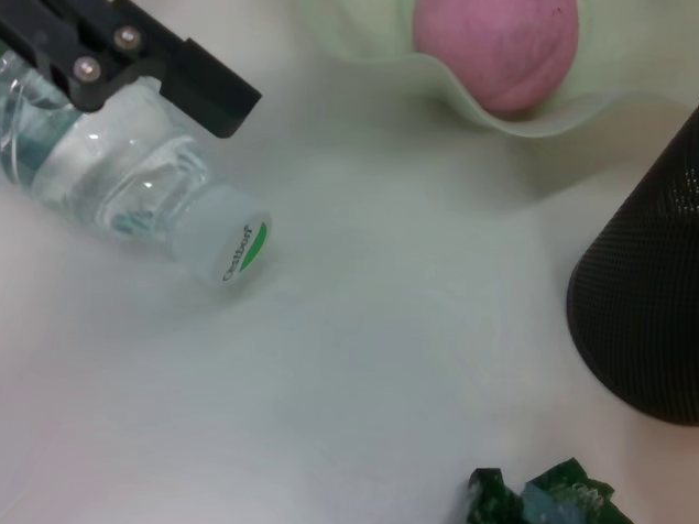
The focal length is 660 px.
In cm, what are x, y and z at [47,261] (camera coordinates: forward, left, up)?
(25.1, 11.2, 0.0)

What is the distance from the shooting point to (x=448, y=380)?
235 mm

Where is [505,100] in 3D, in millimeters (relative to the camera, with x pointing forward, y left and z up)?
(258, -60, 62)

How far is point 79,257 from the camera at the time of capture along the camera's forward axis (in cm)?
25.3

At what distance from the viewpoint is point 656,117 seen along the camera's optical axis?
28.9cm

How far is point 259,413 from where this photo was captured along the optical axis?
0.746 ft

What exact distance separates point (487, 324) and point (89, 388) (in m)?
0.141

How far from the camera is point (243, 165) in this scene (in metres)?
0.273

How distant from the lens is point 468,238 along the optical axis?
10.25 inches

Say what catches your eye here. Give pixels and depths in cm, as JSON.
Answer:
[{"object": "pen holder", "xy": [646, 316], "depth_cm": 19.6}]

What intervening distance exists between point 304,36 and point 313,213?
0.093 metres

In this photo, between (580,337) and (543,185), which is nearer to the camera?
(580,337)

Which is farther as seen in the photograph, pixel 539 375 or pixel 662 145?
pixel 662 145

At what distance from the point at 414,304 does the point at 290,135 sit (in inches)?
3.57

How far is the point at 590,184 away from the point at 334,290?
115 mm

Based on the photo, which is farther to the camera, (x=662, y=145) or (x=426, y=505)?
(x=662, y=145)

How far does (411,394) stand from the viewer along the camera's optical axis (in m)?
0.232

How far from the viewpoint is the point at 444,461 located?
222mm
